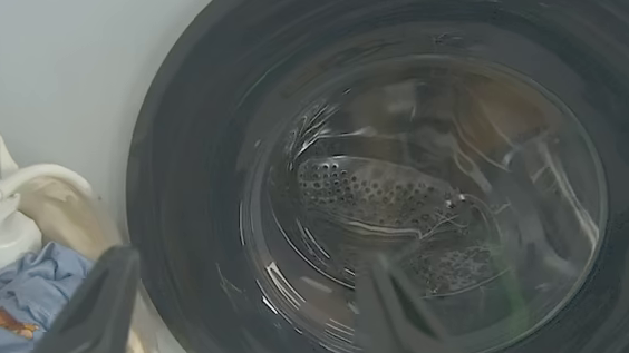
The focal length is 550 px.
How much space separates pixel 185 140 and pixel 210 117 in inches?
1.08

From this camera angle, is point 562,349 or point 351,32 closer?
point 351,32

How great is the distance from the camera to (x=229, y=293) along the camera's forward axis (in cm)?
48.1

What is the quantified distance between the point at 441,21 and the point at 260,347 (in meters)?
0.320

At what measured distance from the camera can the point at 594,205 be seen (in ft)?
1.478

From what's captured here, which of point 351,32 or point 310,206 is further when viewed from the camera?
point 310,206

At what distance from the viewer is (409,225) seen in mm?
505

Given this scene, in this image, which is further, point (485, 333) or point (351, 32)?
point (485, 333)

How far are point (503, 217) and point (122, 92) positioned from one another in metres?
0.335

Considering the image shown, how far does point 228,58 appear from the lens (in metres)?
0.384

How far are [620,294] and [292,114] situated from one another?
29.8cm

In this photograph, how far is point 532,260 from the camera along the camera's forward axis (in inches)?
19.14

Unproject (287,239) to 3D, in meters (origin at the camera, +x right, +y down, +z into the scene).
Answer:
(-0.026, 0.061, 0.520)

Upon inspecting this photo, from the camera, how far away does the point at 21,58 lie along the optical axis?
0.429 metres

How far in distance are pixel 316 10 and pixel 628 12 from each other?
190mm

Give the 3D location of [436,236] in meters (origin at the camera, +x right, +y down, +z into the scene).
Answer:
(0.110, 0.055, 0.505)

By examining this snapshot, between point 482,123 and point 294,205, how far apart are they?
17.5cm

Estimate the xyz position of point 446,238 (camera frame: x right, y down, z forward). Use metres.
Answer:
(0.118, 0.057, 0.505)

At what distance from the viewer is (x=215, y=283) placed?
0.473 m

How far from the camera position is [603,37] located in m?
0.363

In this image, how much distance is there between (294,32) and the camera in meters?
0.377
